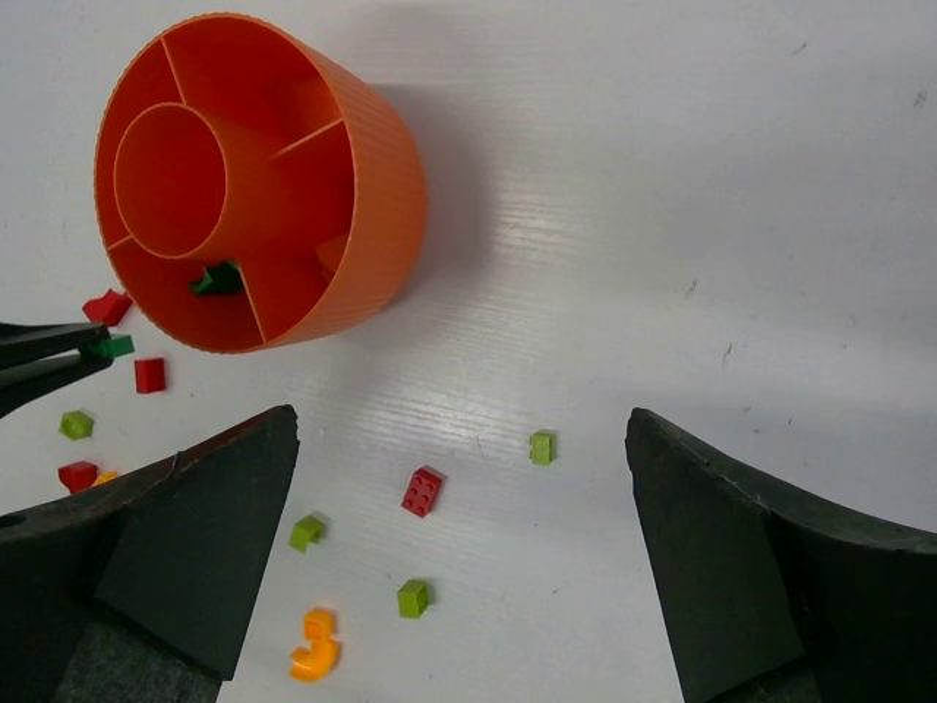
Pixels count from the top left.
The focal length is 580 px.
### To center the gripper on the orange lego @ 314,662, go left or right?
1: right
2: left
2: left

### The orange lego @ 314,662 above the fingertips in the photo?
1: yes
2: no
2: no

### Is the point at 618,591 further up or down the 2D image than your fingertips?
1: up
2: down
2: down

